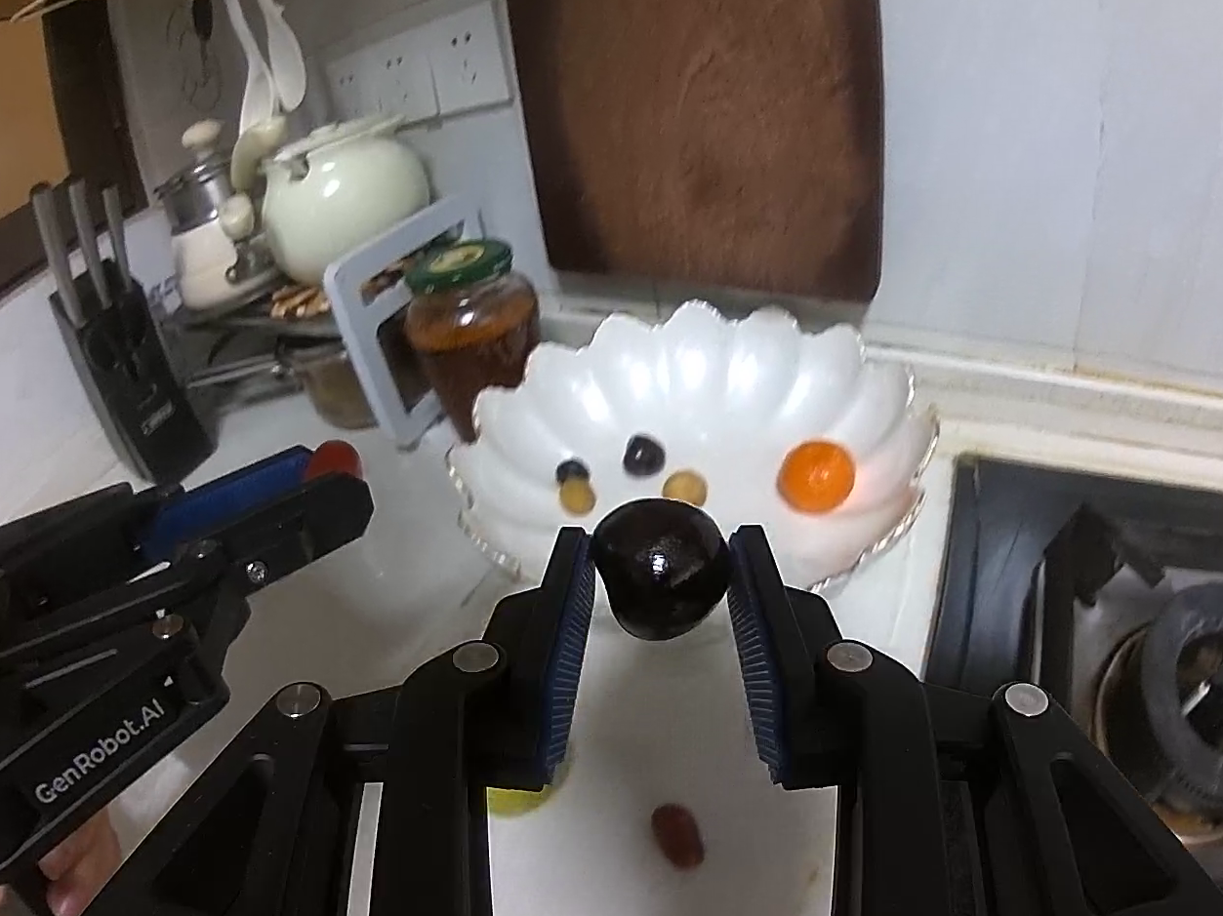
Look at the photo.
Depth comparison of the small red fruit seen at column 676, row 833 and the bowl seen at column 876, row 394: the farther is the bowl.
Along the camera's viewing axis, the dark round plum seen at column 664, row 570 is eleven centimetres out.
